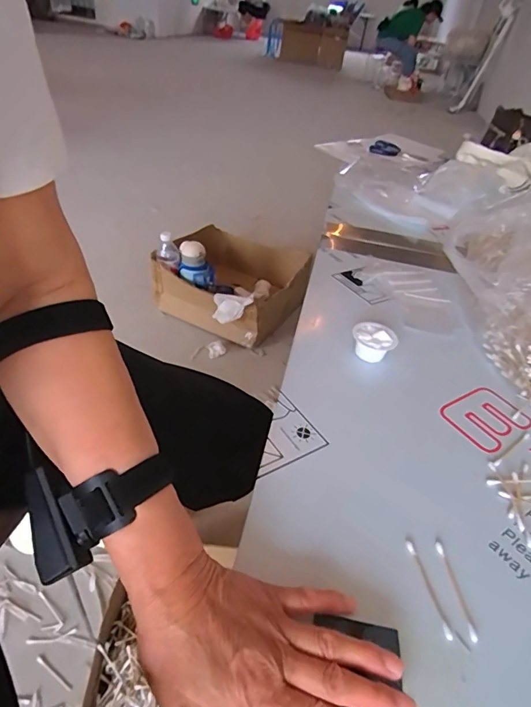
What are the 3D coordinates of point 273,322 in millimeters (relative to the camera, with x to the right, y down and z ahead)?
(25, -92, 1308)

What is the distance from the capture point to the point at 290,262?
1404 mm

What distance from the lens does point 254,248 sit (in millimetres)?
1442

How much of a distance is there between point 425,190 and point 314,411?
0.733 m

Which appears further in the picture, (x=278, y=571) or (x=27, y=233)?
(x=278, y=571)

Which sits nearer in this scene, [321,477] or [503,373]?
[321,477]

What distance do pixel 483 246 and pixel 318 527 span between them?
60.4 centimetres

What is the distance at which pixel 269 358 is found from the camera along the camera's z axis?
4.057ft

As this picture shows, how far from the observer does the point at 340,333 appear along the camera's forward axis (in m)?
0.595

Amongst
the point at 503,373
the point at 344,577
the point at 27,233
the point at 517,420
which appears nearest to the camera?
the point at 27,233

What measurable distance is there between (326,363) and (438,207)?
593 millimetres

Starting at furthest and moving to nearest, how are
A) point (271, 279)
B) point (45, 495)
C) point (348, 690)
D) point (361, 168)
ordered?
point (271, 279)
point (361, 168)
point (45, 495)
point (348, 690)

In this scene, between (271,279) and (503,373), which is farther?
(271,279)

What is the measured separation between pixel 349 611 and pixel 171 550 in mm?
138

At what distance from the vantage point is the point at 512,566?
36.0 centimetres

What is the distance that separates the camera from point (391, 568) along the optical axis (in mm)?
347

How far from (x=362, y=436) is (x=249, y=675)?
248 millimetres

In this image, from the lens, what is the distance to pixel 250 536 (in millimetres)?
361

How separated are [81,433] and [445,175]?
0.977 metres

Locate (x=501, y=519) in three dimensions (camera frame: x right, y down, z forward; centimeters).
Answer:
(20.7, 14.6, 39.0)

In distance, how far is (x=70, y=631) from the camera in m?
0.678

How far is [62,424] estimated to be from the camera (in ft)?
0.892

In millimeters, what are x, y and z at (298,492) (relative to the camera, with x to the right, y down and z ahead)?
(29, 123, 392)
